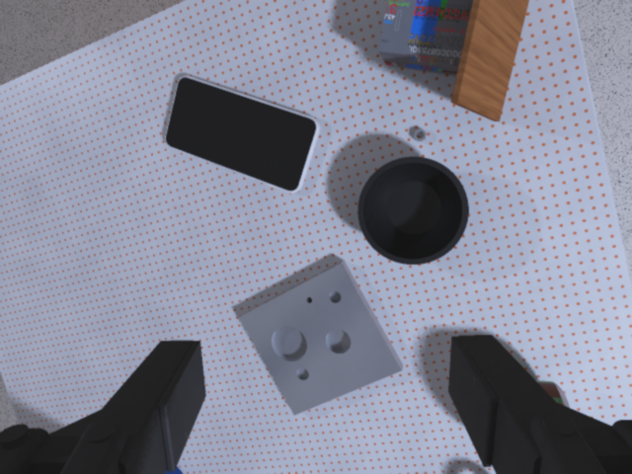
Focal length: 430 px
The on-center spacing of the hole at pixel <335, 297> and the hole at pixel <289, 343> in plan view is 6.8cm.
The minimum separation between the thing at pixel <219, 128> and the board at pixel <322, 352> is 7.6cm.
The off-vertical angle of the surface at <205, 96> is 90 degrees.
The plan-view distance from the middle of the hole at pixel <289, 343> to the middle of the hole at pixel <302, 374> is 3.2cm.
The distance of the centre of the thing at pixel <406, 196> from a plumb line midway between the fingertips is 1.6cm.
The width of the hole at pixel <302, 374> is 1.3cm.
